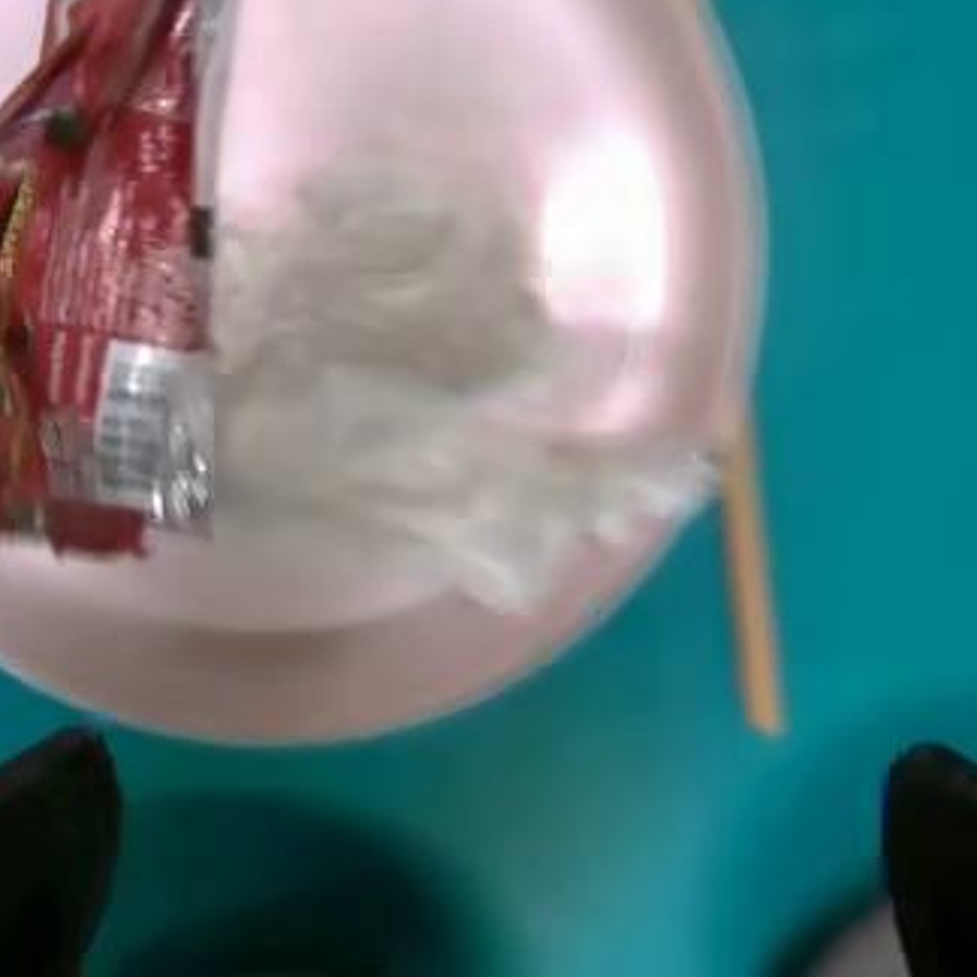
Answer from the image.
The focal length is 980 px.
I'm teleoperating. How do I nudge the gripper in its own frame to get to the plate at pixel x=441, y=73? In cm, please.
Shift 1.3 cm left, 5.1 cm up and 14.3 cm forward.
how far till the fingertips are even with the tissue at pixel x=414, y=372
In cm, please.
12.5 cm in the pointing direction.
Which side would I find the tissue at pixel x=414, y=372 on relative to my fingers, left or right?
Left.
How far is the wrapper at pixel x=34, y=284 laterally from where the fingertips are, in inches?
3.4 in left.
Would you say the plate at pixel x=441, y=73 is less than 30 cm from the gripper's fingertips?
Yes.
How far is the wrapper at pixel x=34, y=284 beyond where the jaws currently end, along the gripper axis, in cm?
10.4 cm from the fingertips.
